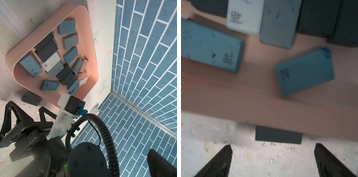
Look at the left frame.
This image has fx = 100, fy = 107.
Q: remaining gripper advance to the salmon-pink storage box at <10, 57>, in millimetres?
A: 107 mm or so.
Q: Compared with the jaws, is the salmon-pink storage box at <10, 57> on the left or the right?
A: left
